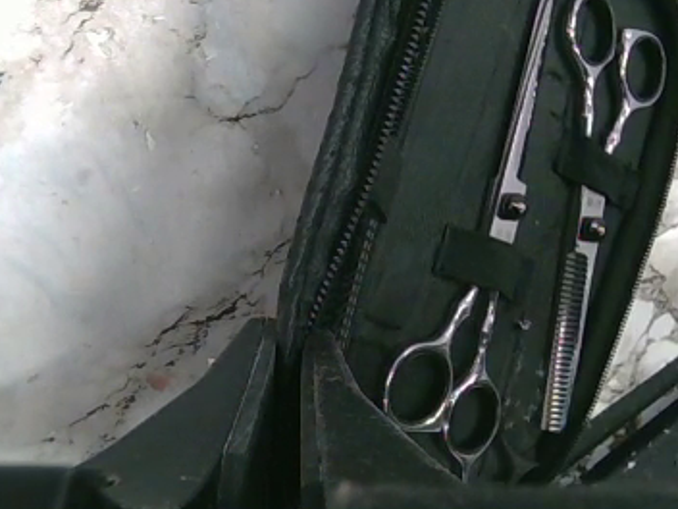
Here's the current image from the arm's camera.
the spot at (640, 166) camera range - 28.1 centimetres
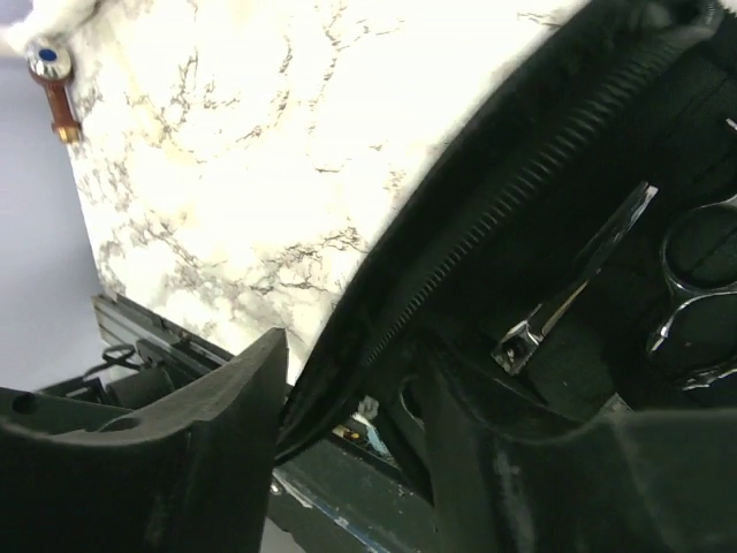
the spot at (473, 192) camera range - 10.9 centimetres
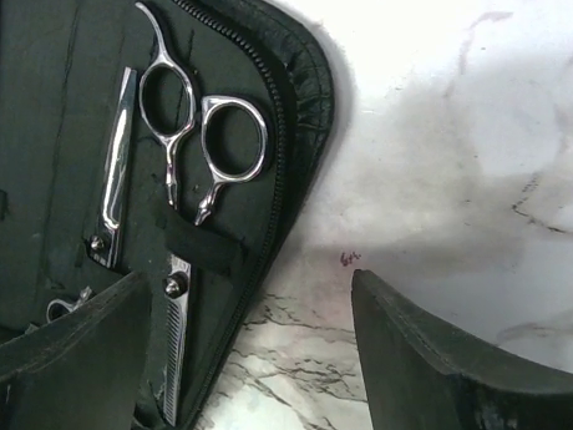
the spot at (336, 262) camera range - 15.6 centimetres
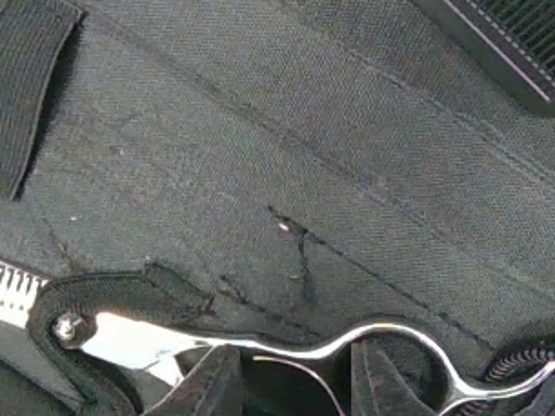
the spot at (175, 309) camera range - 15.2 centimetres
